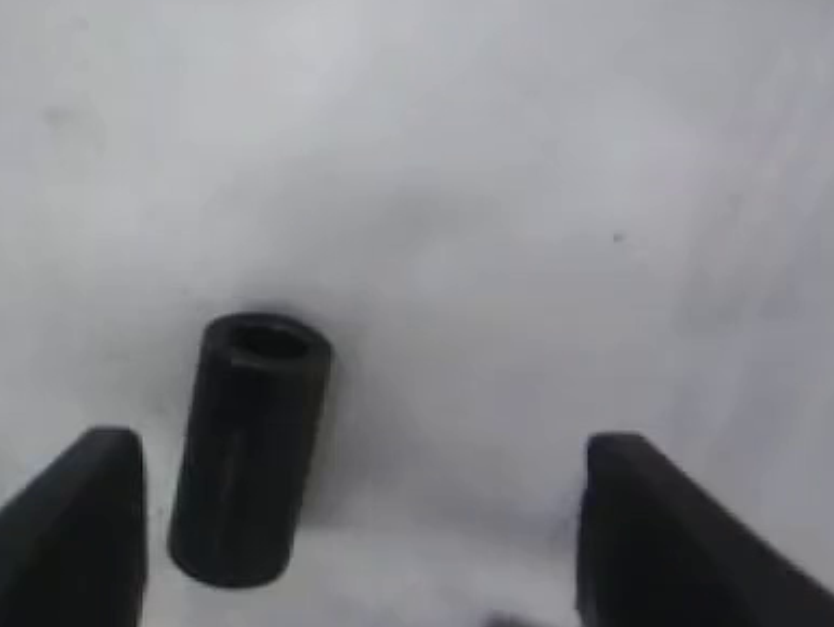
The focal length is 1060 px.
How long is the black sleeve located at x=247, y=446 in actual size? A rough figure will do.
4 cm

Let's figure out how wide the black sleeve located at x=247, y=446 is. A rough figure will do.
2 cm

